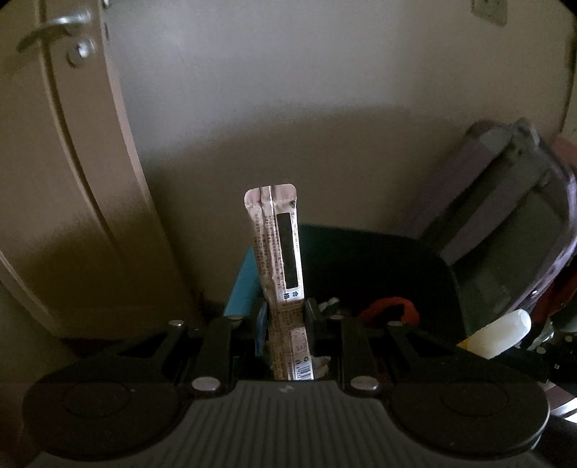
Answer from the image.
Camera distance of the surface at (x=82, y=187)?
17.5 in
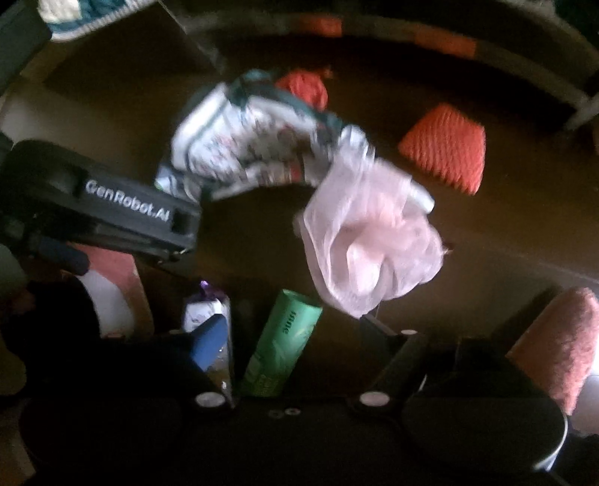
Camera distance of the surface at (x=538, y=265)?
9.8 in
